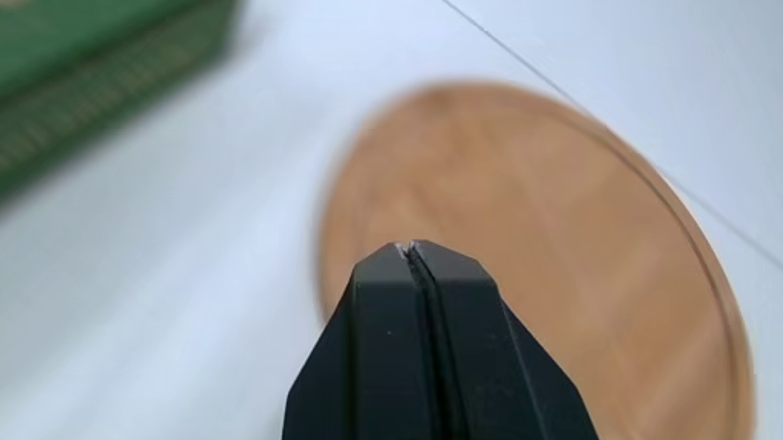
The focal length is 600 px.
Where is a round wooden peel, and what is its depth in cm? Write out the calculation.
Position in the image: (495, 172)
Endpoints: (357, 141), (751, 433)
Size in pixels = √((751 - 357)² + (433 - 141)²) = 490 px
Actual size ≈ 18.9 cm
Depth = focal length · actual size / size in pixels = 600 · 18.9 / 490 = 23.1 cm
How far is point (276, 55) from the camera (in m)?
0.238
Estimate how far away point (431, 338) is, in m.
0.070
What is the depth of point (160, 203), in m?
0.204
